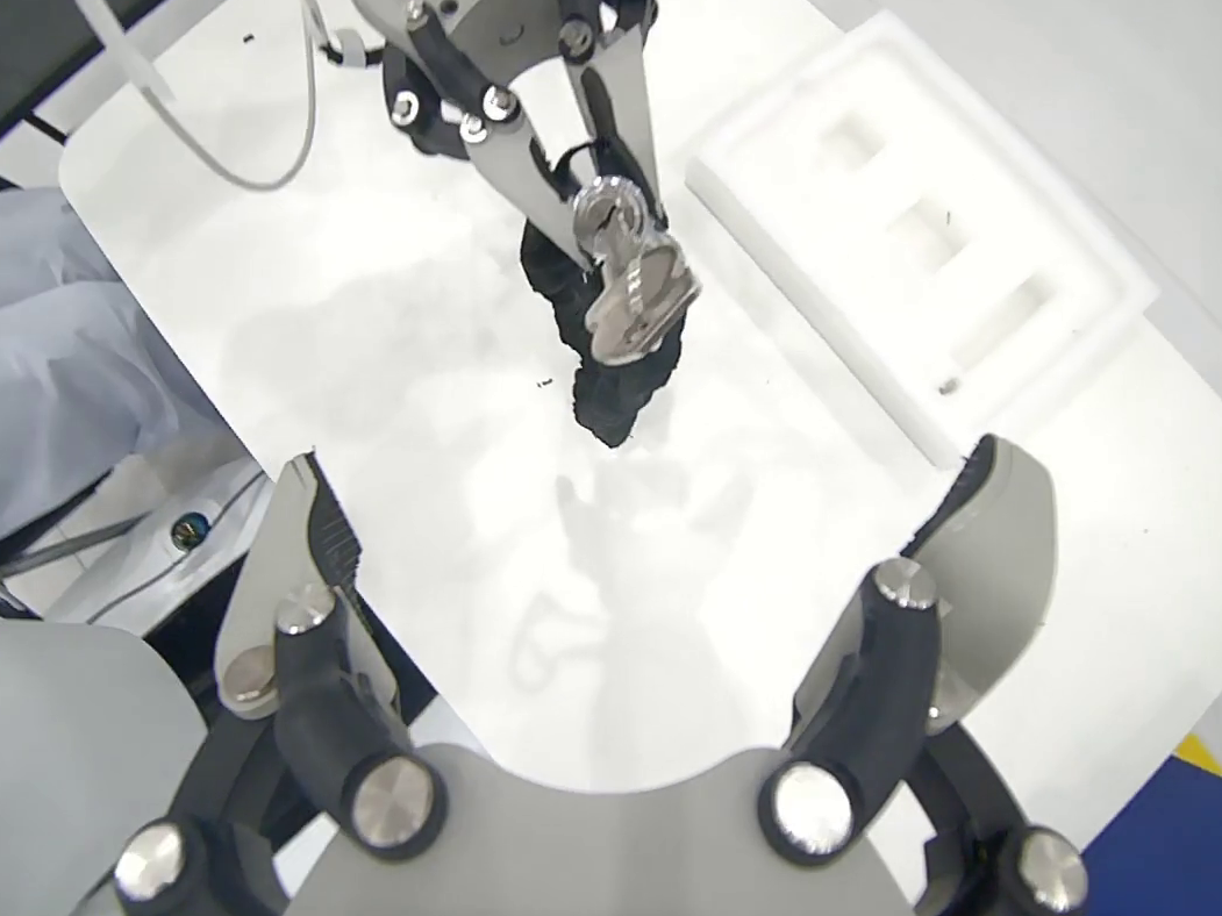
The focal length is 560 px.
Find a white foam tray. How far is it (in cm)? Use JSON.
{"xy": [929, 242], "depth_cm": 40.3}
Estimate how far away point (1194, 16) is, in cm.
110.8
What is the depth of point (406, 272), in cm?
44.3
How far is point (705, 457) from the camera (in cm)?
41.6
